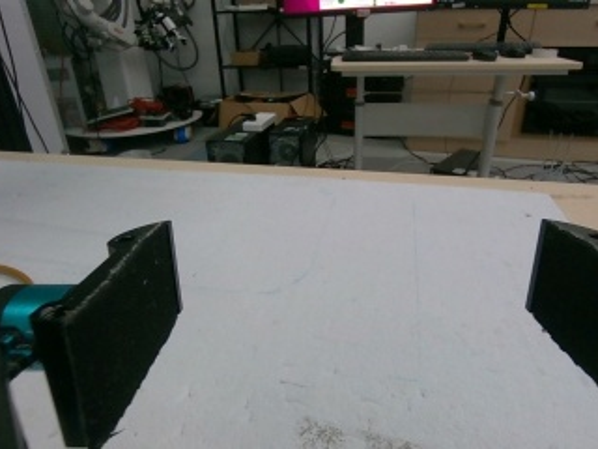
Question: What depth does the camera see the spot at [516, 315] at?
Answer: Close to 22.8 centimetres.

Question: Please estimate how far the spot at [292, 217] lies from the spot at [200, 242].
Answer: About 8.0 centimetres, straight-line.

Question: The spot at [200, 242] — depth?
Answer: Maybe 31.8 centimetres.

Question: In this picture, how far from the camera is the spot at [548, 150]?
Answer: Close to 239.2 centimetres.

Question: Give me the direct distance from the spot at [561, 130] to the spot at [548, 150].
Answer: I get 13.3 centimetres.

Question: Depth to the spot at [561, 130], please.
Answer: Looks like 234.4 centimetres.

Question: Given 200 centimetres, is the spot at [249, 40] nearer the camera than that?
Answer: no

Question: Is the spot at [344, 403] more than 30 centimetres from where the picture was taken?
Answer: no

